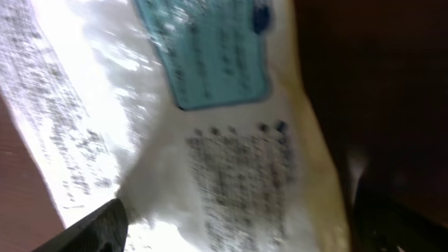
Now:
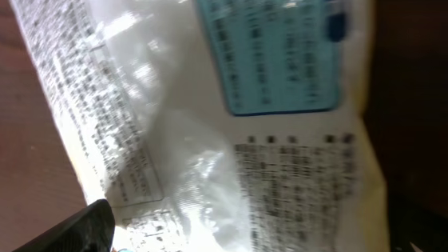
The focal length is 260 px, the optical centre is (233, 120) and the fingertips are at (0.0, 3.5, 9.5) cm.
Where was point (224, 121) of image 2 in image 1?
[173, 116]
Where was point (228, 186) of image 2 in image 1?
[182, 179]
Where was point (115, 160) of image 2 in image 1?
[75, 160]
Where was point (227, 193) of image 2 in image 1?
[182, 186]
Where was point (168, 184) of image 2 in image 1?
[129, 181]
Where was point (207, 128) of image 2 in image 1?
[161, 124]
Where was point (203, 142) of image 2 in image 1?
[158, 138]
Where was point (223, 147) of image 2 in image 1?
[174, 142]
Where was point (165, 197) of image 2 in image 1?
[128, 194]
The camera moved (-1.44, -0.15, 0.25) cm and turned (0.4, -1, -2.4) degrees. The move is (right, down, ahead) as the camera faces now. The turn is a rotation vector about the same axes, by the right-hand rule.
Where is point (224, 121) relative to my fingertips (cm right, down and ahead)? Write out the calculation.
In image 1: (173, 116)
Lens distortion: small
Corrected for the turn = (173, 116) rotated by (-0.4, 1, 2.4) degrees = (178, 115)
Parallax in x = 178 − 224 = -46 px
Pixels from centre = 178 − 233 = -55 px
Depth = (focal length × move right − pixels from centre × move ahead) ÷ parallax = (260 × (-1.44) − (-55) × 0.25) ÷ (-46) = (-374.4 − (-13.75)) ÷ (-46) = -360.65 ÷ (-46) = 7.8 cm
Right of the camera = (x − centre x) × depth ÷ focal length = (224 − 233) × 7.8 ÷ 260 = -0.3 cm
Down from the camera = (y − centre y) × depth ÷ focal length = (121 − 120) × 7.8 ÷ 260 = 0.0 cm
From the fingertips = (right, down, depth) − fingertips = (-0.3, 0.0, 7.8) − (0.0, 3.5, 9.5) = (-0.3, -3.5, -1.7) cm
If I closed now, would that point be between the fingertips? no
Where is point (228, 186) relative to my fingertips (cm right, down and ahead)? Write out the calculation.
In image 1: (182, 179)
Lens distortion: small
Corrected for the turn = (182, 179) rotated by (-0.4, 1, 2.4) degrees = (184, 179)
Parallax in x = 184 − 228 = -44 px
Pixels from centre = 184 − 233 = -49 px
Depth = (focal length × move right − pixels from centre × move ahead) ÷ parallax = (260 × (-1.44) − (-49) × 0.25) ÷ (-44) = (-374.4 − (-12.25)) ÷ (-44) = -362.15 ÷ (-44) = 8.2 cm
Right of the camera = (x − centre x) × depth ÷ focal length = (228 − 233) × 8.2 ÷ 260 = -0.2 cm
Down from the camera = (y − centre y) × depth ÷ focal length = (186 − 120) × 8.2 ÷ 260 = 2.1 cm
From the fingertips = (right, down, depth) − fingertips = (-0.2, 2.1, 8.2) − (0.0, 3.5, 9.5) = (-0.2, -1.4, -1.3) cm
If I closed now, would that point be between the fingertips? maybe
